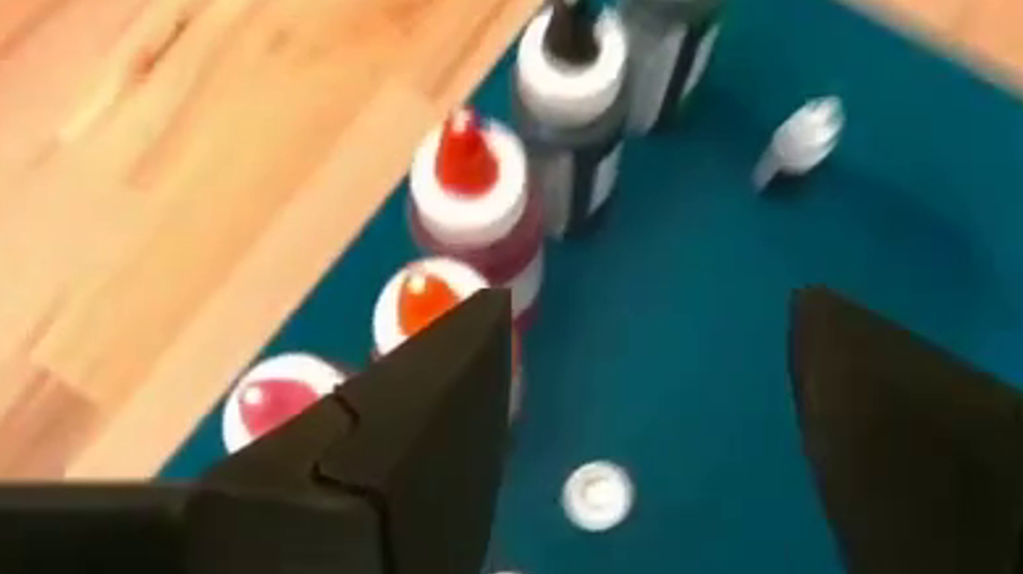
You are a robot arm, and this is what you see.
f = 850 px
Question: Any idea how wide the white cap located at (601, 486) is?
Answer: 21 millimeters, roughly.

